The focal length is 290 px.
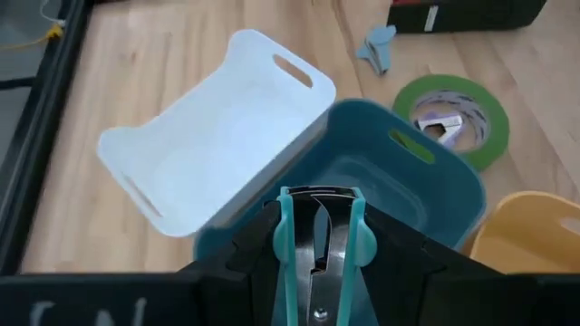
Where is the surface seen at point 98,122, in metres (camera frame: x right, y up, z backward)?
(-0.252, 0.056, -0.378)

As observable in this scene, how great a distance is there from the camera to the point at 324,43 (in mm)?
405

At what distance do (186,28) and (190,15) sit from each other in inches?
1.11

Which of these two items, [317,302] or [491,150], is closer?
[317,302]

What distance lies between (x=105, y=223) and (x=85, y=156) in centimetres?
9.8

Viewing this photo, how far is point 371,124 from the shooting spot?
273 millimetres

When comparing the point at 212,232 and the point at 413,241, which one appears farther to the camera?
the point at 212,232

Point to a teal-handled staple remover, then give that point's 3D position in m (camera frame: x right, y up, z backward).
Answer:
(316, 237), at (0.008, -0.024, -0.098)

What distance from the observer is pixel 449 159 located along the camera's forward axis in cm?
23.6

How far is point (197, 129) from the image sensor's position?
0.345 m

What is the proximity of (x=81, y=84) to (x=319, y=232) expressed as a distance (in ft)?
1.505

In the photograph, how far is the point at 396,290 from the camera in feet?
0.235

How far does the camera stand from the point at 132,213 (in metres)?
0.320

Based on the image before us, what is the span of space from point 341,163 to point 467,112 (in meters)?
0.156

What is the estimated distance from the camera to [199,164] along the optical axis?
0.333 metres

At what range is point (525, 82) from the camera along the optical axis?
0.352 metres

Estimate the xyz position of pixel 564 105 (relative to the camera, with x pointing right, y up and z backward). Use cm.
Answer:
(31.3, 7.0, -33.5)

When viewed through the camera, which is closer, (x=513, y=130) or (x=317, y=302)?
(x=317, y=302)
